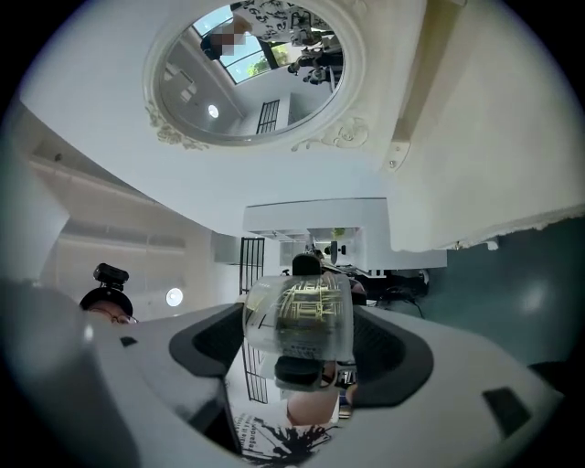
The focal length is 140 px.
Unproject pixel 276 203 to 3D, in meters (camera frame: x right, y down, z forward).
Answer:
(-0.165, -0.298, 1.288)

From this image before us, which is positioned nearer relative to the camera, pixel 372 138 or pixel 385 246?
pixel 372 138

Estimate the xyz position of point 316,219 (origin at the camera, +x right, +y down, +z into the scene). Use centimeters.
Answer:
(20.3, -13.2, 120.9)

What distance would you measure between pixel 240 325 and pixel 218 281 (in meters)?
5.121

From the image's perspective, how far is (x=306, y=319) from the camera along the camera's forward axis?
8.6 cm

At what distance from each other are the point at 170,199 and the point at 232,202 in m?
0.733

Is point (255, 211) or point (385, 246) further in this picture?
point (255, 211)

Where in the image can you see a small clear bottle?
[298, 324]

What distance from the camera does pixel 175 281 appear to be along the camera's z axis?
316.0 cm

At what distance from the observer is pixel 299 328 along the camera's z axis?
8.4cm

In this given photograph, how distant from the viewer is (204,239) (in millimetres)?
4102

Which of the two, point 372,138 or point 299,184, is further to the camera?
point 299,184

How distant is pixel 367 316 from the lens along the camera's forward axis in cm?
7.5

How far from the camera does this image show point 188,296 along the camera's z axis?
340.7 cm

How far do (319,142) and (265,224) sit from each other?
987 millimetres

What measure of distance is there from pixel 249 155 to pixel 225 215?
1.289 meters

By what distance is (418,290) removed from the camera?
3.437 feet

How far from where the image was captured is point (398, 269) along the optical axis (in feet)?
3.119
